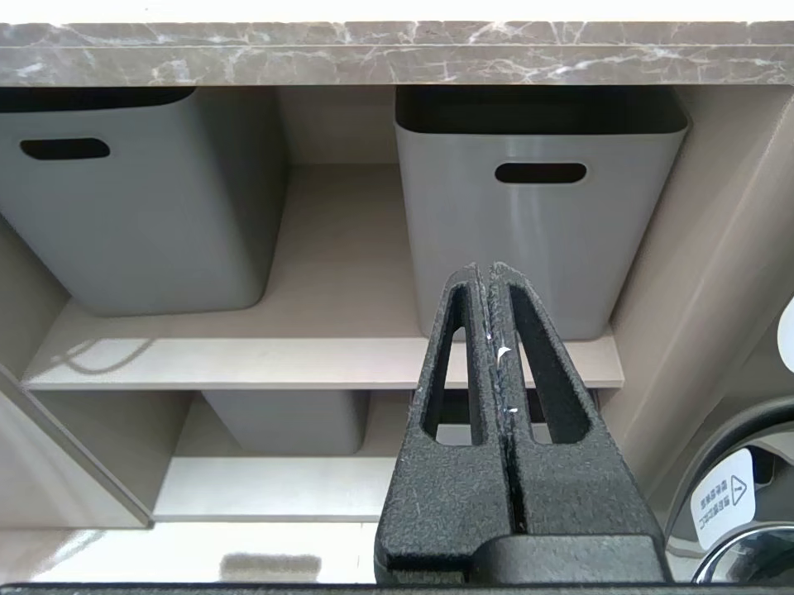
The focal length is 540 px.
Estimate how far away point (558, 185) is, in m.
0.473
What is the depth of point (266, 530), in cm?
94.2
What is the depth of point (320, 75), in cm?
31.0
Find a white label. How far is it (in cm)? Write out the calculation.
Location: (724, 494)
Opposite edges: (708, 472), (742, 525)
Size in the image = √((742 − 708)² + (525 − 472)²) = 63 px
Actual size ≈ 4.8 cm
Distance = focal length × actual size / size in the image = 540 × 4.8 / 63 = 41.1 cm
